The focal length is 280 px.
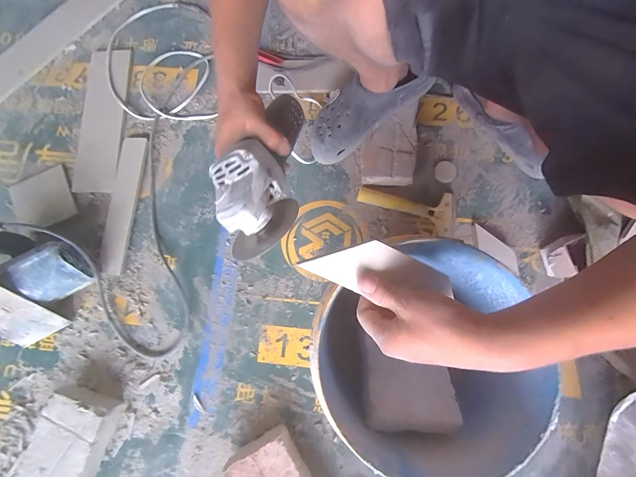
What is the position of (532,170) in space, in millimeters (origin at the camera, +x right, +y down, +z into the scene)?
(411, -129, 543)

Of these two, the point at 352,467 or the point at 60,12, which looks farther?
the point at 60,12

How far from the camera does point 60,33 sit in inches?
25.89

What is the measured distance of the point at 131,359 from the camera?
522 mm

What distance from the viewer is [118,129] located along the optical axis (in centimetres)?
61.1

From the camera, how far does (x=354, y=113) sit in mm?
503

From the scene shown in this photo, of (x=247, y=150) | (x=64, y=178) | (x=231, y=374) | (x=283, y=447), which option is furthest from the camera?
(x=64, y=178)

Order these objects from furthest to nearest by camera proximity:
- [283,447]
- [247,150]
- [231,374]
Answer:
[231,374]
[283,447]
[247,150]

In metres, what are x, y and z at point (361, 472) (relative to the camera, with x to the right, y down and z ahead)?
(0.072, 0.389, 0.472)

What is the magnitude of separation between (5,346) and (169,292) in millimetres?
310

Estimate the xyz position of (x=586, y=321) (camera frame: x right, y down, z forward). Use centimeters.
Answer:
(18.2, 5.6, 19.3)

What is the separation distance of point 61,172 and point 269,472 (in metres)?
0.70

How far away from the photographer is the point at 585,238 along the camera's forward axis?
0.47 metres

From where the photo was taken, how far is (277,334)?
1.722 ft

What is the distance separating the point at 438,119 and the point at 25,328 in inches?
34.24

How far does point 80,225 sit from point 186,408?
0.41m

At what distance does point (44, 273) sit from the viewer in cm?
46.5

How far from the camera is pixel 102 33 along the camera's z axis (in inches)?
26.14

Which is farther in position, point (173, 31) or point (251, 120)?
point (173, 31)

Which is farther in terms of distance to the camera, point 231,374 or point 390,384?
point 231,374

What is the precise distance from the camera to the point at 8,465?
0.49m

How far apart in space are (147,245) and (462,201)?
0.63 m

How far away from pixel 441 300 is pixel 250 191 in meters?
0.21
